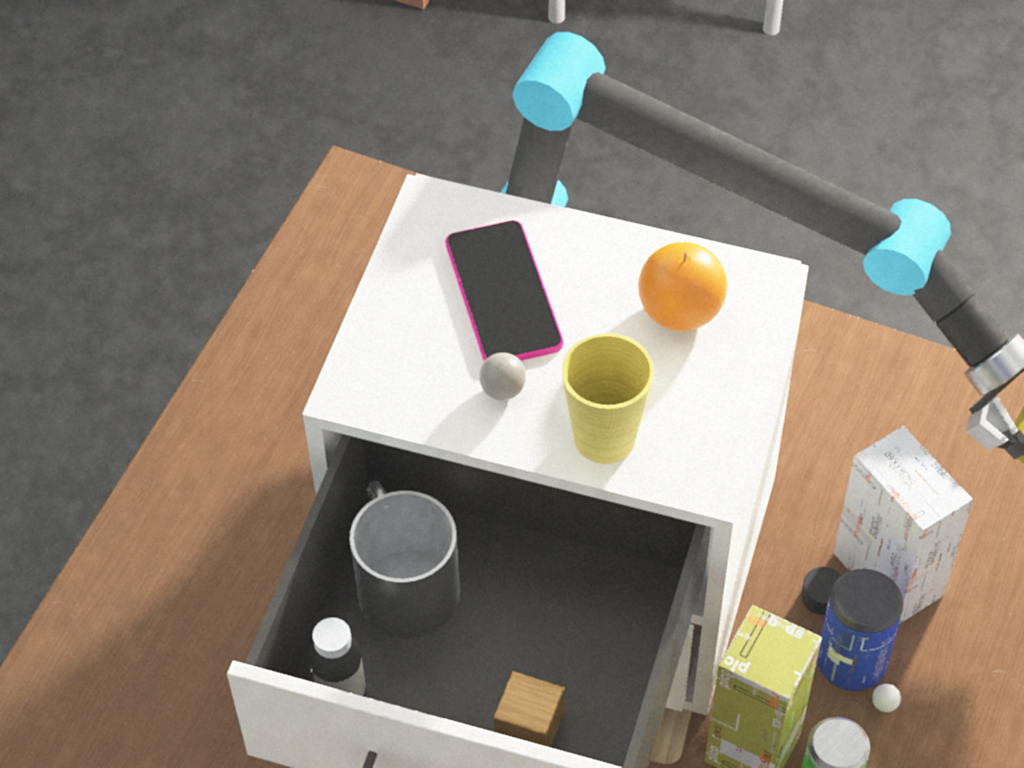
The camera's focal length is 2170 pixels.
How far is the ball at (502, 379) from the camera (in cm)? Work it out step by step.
True span ≈ 3.9 cm
Edges: (502, 353), (502, 400)
Span in pixels = 400 − 353 = 47 px
Depth = focal length × true span ÷ span in pixels = 2170 × 3.9 ÷ 47 = 180.1 cm
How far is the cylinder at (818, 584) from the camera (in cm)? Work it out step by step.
True span ≈ 4.5 cm
Edges: (809, 610), (826, 567)
Span in pixels = √((826 − 809)² + (610 − 567)²) = 46 px
Depth = focal length × true span ÷ span in pixels = 2170 × 4.5 ÷ 46 = 212.3 cm
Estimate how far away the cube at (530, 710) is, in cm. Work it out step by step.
True span ≈ 5.1 cm
Edges: (501, 701), (560, 720)
Span in pixels = √((560 − 501)² + (720 − 701)²) = 62 px
Depth = focal length × true span ÷ span in pixels = 2170 × 5.1 ÷ 62 = 178.5 cm
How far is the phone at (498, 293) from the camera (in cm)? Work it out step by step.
True span ≈ 7.1 cm
Edges: (465, 305), (542, 279)
Span in pixels = √((542 − 465)² + (305 − 279)²) = 81 px
Depth = focal length × true span ÷ span in pixels = 2170 × 7.1 ÷ 81 = 190.2 cm
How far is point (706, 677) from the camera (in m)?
1.966
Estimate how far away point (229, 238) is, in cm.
356.4
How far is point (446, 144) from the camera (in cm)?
367.7
